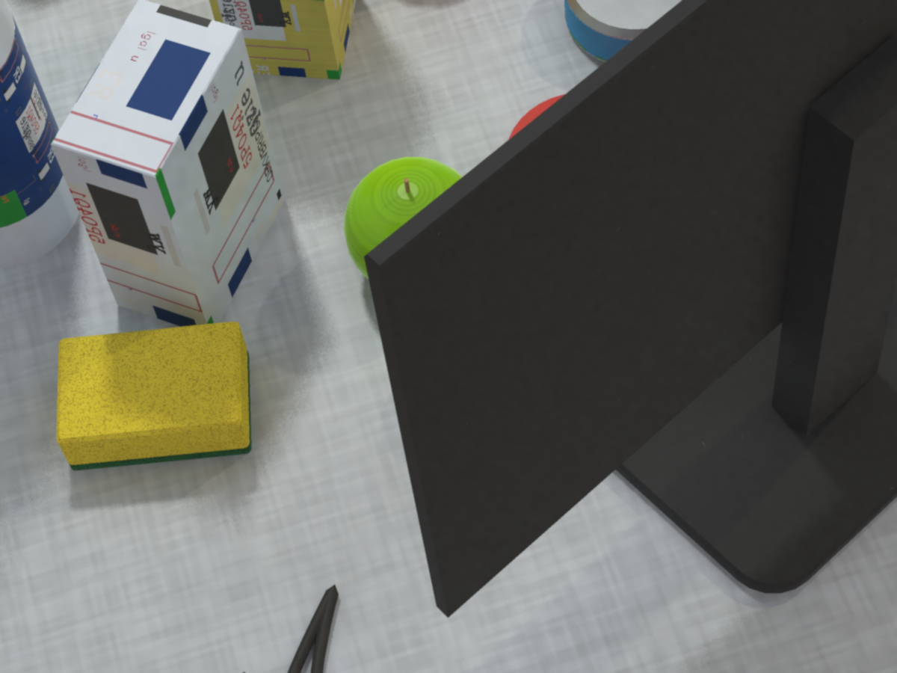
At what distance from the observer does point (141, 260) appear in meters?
1.121

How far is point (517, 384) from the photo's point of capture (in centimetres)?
85.4

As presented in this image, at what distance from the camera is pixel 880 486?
1084mm

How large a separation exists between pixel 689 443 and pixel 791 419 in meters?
0.055

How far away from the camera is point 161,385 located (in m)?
1.116

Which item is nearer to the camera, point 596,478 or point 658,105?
point 658,105

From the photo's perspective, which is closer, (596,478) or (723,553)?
(596,478)

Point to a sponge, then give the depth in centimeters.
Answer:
(153, 396), 111.3 centimeters

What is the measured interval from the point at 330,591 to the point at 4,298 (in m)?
0.271

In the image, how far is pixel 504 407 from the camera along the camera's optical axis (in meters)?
0.859

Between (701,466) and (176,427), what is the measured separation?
0.277m

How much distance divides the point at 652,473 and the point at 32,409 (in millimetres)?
344

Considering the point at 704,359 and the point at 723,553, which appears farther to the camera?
the point at 723,553

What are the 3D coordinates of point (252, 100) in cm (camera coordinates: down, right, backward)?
(-12.6, -10.5, -111.9)

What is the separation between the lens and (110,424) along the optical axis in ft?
3.632

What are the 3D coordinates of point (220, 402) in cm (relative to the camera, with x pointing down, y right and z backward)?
(3.5, -12.1, -110.9)

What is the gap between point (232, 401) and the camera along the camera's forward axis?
3.636ft

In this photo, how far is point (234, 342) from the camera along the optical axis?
3.695 feet
